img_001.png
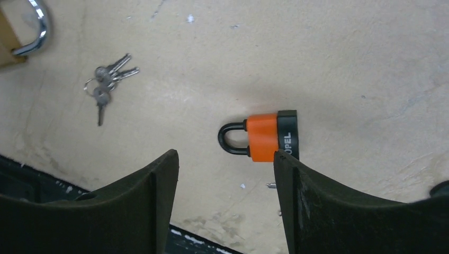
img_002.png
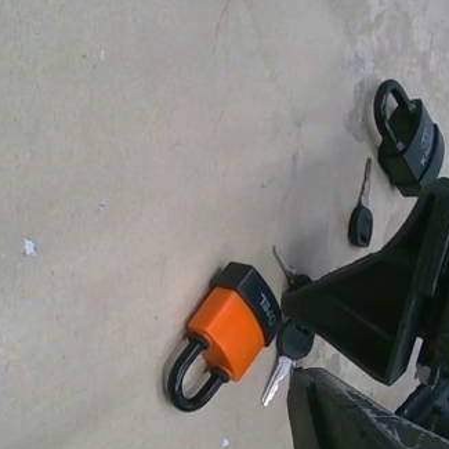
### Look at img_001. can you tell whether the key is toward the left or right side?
left

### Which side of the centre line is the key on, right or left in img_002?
right

